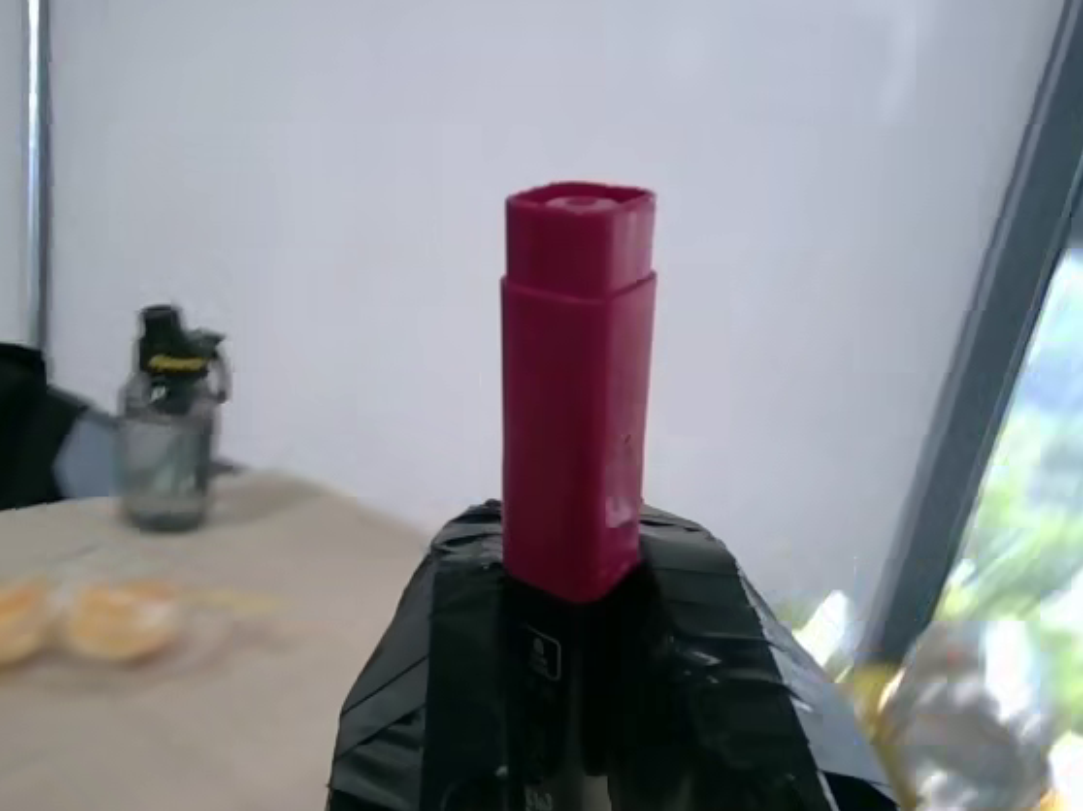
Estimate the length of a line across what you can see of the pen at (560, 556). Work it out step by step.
Real span ≈ 1.3 cm
Opposite edges: (505, 556), (639, 557)
Span in the image = √((639 - 505)² + (557 - 556)²) = 134 px
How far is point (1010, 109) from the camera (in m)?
0.587
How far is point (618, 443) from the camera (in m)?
0.067
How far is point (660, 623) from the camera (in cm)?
6.8
